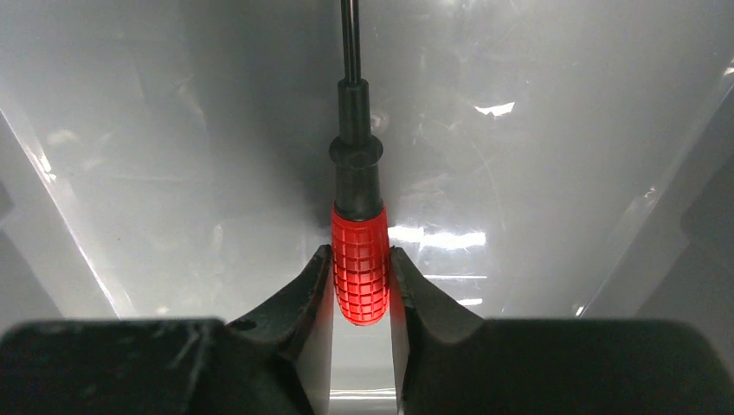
Q1. Who is nearer to the camera, point (403, 29) or the ribbed red handle located at (360, 275)?
A1. Point (403, 29)

Q2. Let me know the depth of point (642, 43).
A2. 11.9 cm

Q3. Does point (506, 242) fall at a range of less than 30 cm from the camera? Answer yes or no.
A3. Yes

Q4. is point (115, 133) nearer to camera compared to point (247, 17)
Answer yes or no.
A4. No

Q5. Now determine: point (563, 92) or point (654, 216), which is farther from the camera?
A5. Point (654, 216)

